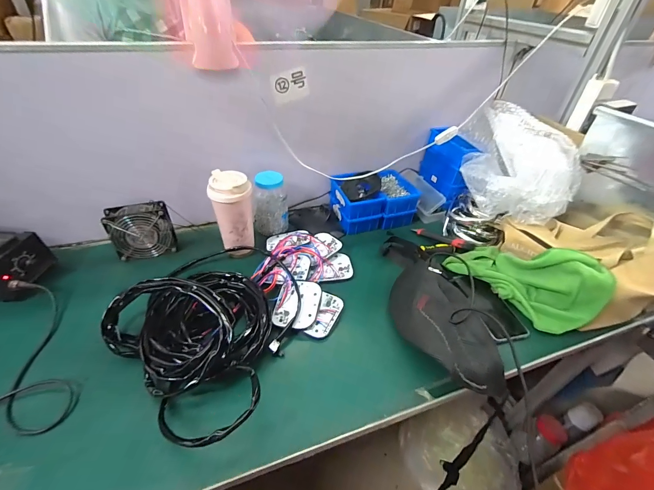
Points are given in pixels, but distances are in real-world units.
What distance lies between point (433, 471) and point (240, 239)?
0.89 meters

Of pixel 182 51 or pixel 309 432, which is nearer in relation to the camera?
pixel 309 432

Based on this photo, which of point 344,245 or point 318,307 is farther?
point 344,245

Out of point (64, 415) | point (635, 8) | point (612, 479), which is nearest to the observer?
point (64, 415)

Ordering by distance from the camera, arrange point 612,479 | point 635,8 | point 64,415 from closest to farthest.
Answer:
point 64,415, point 635,8, point 612,479

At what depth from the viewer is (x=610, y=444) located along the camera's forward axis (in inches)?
28.17

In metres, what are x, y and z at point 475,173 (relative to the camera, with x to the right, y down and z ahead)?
(0.348, -0.169, 0.742)

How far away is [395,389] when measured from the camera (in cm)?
56.9

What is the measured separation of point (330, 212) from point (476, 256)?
0.39m

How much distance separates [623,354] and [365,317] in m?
1.13

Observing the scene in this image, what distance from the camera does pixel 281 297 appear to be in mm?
637

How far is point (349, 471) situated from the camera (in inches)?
44.88

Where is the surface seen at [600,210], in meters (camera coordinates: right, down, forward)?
(0.633, -0.081, 0.734)

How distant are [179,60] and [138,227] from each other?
397mm

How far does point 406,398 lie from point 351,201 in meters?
0.44

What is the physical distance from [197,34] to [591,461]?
1.24 m

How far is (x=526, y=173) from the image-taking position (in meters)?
0.65

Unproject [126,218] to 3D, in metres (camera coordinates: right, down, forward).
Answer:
(-0.437, -0.057, 0.689)

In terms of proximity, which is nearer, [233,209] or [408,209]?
[233,209]

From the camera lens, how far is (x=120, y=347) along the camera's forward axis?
53.0 centimetres

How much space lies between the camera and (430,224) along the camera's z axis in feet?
2.98

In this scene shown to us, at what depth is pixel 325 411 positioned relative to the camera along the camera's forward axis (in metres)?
0.57

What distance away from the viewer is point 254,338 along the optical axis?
0.53 metres
